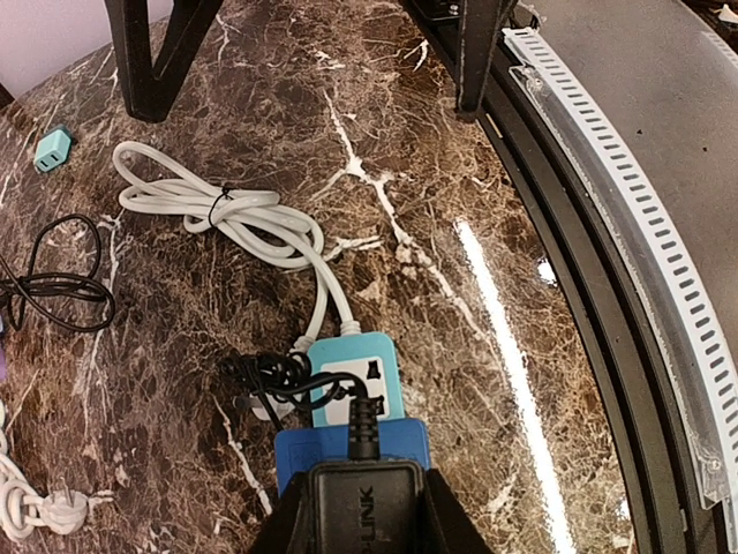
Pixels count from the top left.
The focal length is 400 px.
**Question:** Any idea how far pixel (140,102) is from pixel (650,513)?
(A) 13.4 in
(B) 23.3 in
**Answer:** A

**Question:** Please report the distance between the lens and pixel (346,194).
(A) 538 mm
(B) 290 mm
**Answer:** B

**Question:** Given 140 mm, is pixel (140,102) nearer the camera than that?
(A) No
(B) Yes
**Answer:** B

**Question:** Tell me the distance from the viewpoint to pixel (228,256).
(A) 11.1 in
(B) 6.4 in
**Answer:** A

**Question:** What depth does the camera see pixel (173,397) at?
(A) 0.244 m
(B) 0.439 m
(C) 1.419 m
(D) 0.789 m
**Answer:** A

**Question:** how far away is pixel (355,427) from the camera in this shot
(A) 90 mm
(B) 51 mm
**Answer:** A

